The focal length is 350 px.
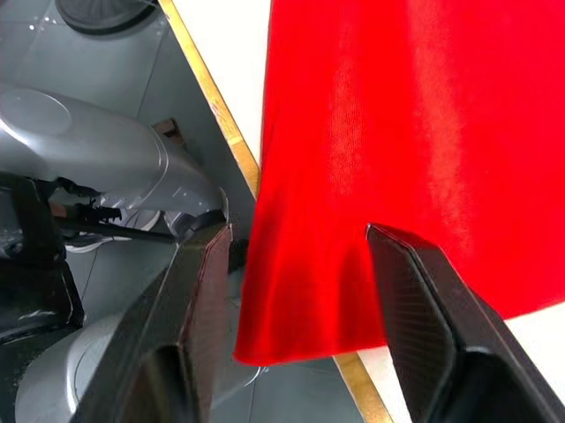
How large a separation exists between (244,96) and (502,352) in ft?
0.468

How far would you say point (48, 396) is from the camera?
0.649 ft

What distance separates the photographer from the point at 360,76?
0.159m

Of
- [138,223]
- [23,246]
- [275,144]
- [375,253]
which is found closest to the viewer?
[375,253]

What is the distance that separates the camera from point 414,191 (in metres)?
0.126

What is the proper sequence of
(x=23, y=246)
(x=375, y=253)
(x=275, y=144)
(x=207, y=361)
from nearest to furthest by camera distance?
(x=207, y=361) → (x=375, y=253) → (x=275, y=144) → (x=23, y=246)

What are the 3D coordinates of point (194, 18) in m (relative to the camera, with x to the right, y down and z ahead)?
(-0.048, -0.103, 0.186)

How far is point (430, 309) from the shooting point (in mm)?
63

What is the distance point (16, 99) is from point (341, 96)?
274 mm

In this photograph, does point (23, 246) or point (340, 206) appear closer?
point (340, 206)

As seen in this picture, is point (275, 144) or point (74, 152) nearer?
point (275, 144)

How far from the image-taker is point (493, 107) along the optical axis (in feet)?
0.463

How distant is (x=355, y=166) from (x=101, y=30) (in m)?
1.091

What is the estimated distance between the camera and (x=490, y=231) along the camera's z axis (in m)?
0.118

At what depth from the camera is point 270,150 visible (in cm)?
15.2

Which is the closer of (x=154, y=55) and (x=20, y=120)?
(x=20, y=120)

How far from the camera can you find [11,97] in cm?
27.5

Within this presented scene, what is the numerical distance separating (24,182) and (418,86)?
0.264 m

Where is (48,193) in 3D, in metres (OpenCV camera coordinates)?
(-0.209, -0.014, 0.304)

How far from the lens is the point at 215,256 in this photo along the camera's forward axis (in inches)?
3.23

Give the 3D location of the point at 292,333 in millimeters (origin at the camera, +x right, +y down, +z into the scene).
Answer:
(3, 43, 118)

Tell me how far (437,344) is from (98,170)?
33.7 cm

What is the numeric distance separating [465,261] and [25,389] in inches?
9.82
